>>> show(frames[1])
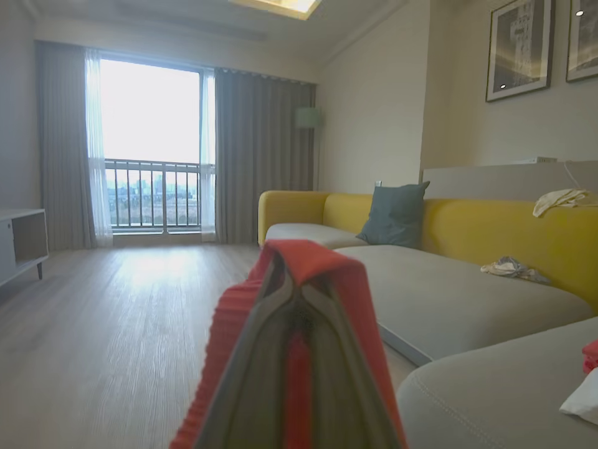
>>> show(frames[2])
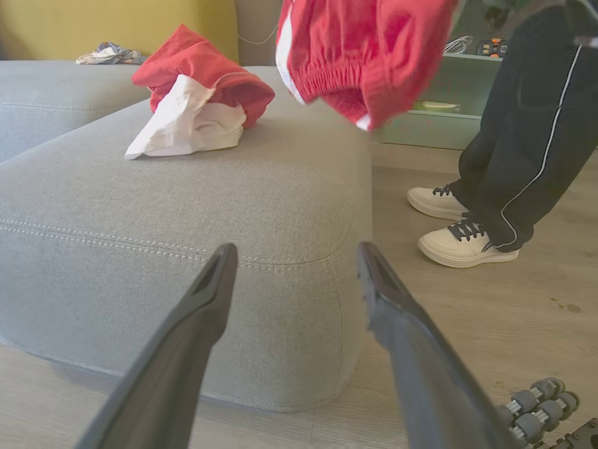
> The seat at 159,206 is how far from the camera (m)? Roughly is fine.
roughly 0.3 metres
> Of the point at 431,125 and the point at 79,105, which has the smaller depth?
the point at 79,105
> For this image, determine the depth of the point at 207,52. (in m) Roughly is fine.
roughly 0.4 metres
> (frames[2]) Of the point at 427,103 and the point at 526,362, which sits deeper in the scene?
the point at 427,103
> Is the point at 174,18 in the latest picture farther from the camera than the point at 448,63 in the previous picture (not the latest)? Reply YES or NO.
NO
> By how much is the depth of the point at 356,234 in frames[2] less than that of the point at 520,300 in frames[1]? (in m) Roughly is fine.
0.6 metres
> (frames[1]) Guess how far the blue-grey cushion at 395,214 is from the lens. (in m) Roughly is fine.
roughly 1.9 metres
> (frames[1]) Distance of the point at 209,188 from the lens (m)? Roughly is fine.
roughly 3.6 metres
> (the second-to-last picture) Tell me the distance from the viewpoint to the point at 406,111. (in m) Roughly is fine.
roughly 2.4 metres
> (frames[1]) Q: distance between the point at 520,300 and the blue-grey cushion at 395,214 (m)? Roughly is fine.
roughly 1.0 metres
